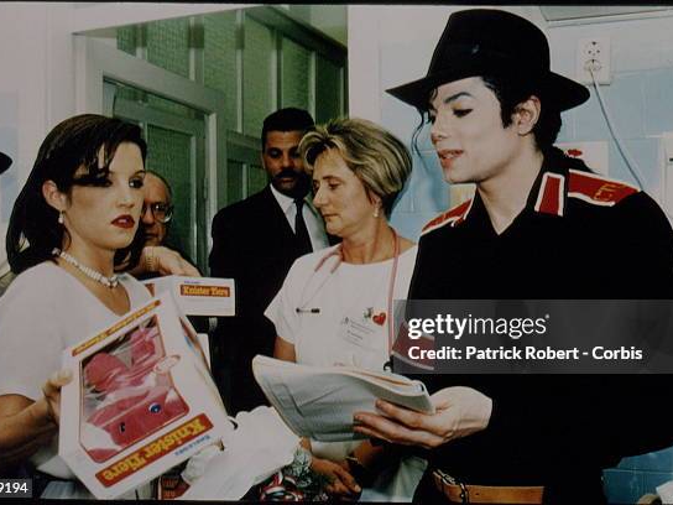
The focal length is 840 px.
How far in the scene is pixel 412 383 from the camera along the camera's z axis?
7.47ft

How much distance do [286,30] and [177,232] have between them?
0.67 meters

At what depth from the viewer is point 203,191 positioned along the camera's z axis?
2.46 m

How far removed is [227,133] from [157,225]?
1.11 feet

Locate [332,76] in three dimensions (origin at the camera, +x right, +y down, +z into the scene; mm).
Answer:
(-12, -501, 2398)

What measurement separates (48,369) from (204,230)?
59cm

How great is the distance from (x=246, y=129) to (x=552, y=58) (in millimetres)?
881

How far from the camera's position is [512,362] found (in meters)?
2.31

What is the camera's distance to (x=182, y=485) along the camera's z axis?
7.82 feet

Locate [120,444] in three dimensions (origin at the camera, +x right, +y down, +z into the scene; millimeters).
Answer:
(-602, 536, 2344)

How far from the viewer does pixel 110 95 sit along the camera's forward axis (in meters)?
2.49

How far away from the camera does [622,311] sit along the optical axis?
228 cm

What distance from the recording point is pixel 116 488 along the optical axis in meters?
2.37

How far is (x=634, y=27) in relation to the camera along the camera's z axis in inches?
91.9

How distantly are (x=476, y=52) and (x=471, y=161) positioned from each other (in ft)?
0.97

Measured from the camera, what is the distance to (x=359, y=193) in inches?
93.5

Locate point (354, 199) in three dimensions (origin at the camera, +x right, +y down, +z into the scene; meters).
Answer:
(0.05, -0.15, 2.38)

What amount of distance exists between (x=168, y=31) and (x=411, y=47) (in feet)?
2.34
